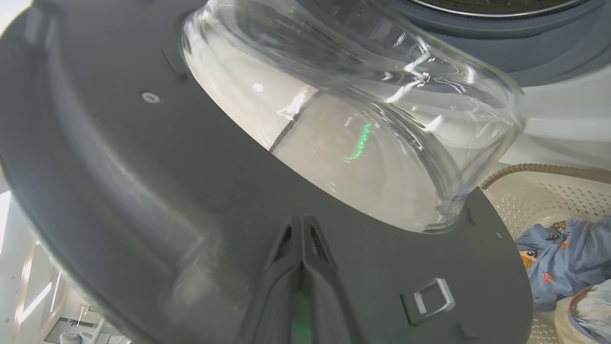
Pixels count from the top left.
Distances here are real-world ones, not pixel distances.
### need distance pixel (x=569, y=195) to pixel (x=552, y=256)
Tell me briefly.
That's roughly 0.093 meters.

### Hey, which is nearer the camera, pixel (x=529, y=79) or pixel (x=489, y=39)? Tell me briefly.
Looks like pixel (x=529, y=79).

### I need to know if pixel (x=454, y=30) is closer than 0.2 meters to the camera. Yes or no?
no

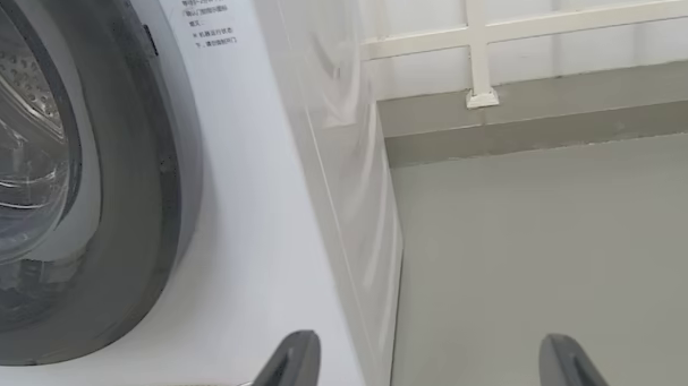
### need distance pixel (x=143, y=178) to pixel (x=278, y=46)
Tell me briefly.
That's roughly 0.134 meters.

### Hey, which is nearer the camera, pixel (x=278, y=46) or pixel (x=391, y=320)? Tell me briefly.
Looks like pixel (x=278, y=46).

### I need to know if pixel (x=185, y=216) is closer than 0.2 meters to the camera. Yes or no?
no

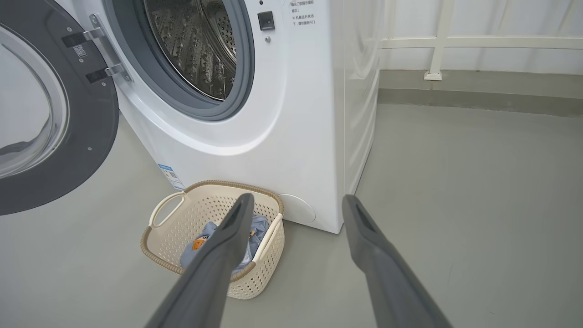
### need distance pixel (x=305, y=181) to pixel (x=515, y=161)
Tell me briefly.
That's roughly 0.650 meters.

### Hey, which is nearer the camera, pixel (x=74, y=74) or pixel (x=444, y=131)? Tell me briefly.
Looks like pixel (x=74, y=74).

### I need to know if pixel (x=305, y=181) is closer than 0.8 meters to the camera. Yes or no?
yes

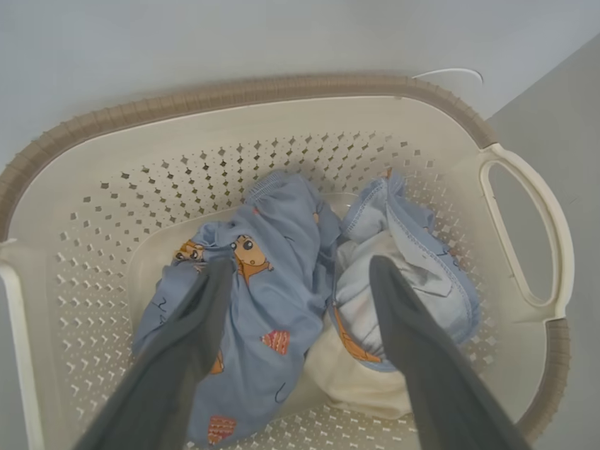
### need distance pixel (x=260, y=395) to pixel (x=90, y=87)
Tell me briefly.
That's roughly 0.209 meters.

### I need to know if pixel (x=462, y=308) is closer than 0.1 meters to the camera. Yes or no?
no

